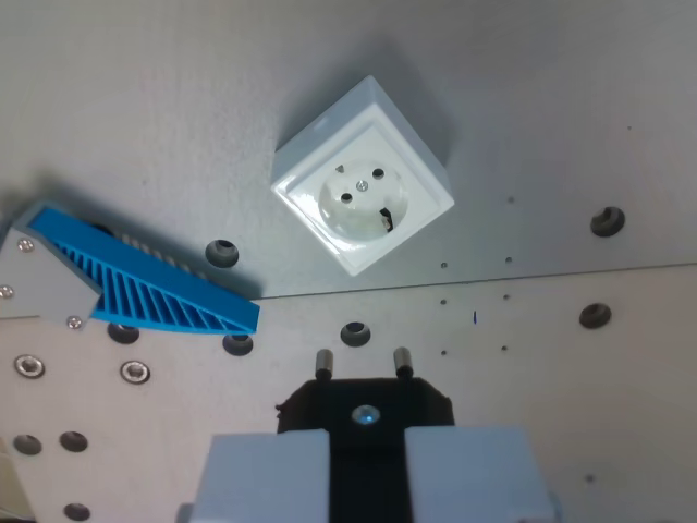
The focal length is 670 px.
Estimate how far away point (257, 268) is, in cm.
36.7
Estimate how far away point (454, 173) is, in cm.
34.1
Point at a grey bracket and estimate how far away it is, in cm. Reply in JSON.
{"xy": [41, 283], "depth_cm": 32.7}
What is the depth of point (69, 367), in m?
0.401
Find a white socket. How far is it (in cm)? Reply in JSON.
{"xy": [356, 174], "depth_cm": 30.6}
